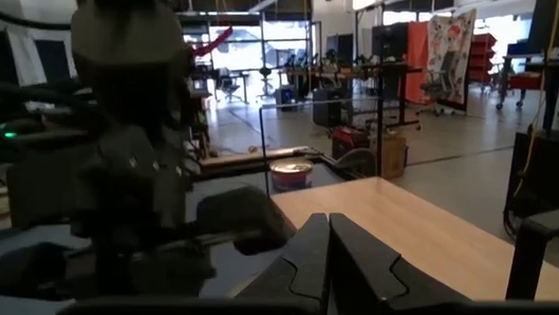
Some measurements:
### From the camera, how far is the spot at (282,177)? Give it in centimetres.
Looks like 65.0 centimetres.

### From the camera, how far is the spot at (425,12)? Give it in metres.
Its depth is about 4.876 metres.

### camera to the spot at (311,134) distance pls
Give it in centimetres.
395.5 centimetres from the camera.

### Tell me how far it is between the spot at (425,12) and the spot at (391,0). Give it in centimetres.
55.5 centimetres or so.

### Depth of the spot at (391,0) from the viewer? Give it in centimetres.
Roughly 475.7 centimetres.

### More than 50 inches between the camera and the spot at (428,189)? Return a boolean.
true

